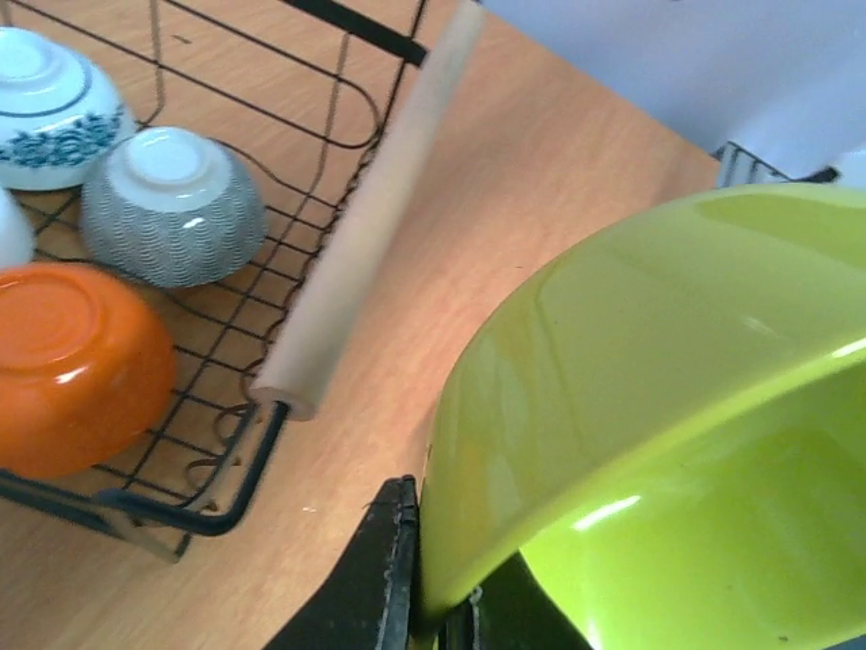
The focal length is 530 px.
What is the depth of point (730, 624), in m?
0.12
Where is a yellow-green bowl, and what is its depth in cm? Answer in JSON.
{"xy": [651, 429], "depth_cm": 4.5}
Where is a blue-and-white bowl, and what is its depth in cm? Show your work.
Location: (172, 209)
Endpoints: (144, 279), (206, 138)
Apparent span = √((206 − 144)² + (279 − 138)²) = 154 px
Real span ≈ 9.8 cm
Distance = focal length × real span ÷ apparent span = 530 × 9.8 ÷ 154 = 33.7 cm
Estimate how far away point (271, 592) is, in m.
0.28
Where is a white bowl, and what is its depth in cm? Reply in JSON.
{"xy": [22, 237], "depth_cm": 30.7}
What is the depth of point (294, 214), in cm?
42.1
